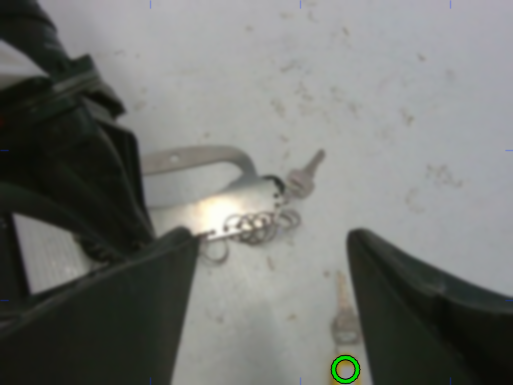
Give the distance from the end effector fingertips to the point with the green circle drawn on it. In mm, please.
152 mm away.
